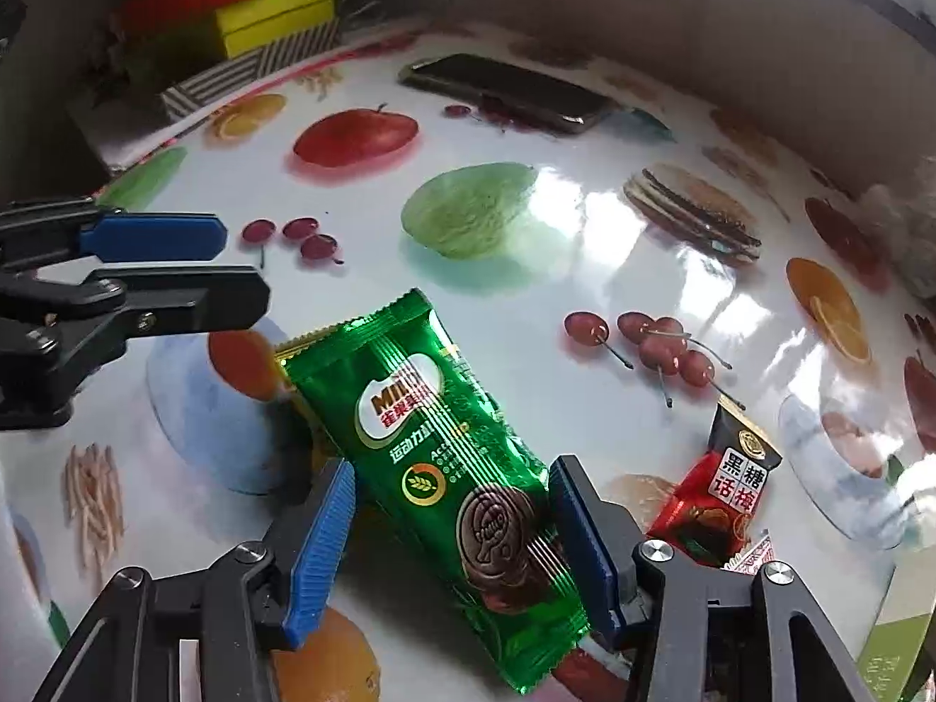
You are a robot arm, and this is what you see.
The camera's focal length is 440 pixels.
### A lid slides in horizontally and hides the red packet @ (706, 516) only after hiding the Milo bar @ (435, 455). From which side of the image does it enter: right or left?
left

### If this photo were flipped top-to-bottom, would the Milo bar appear to the left or right of the red packet @ (706, 516)?
left

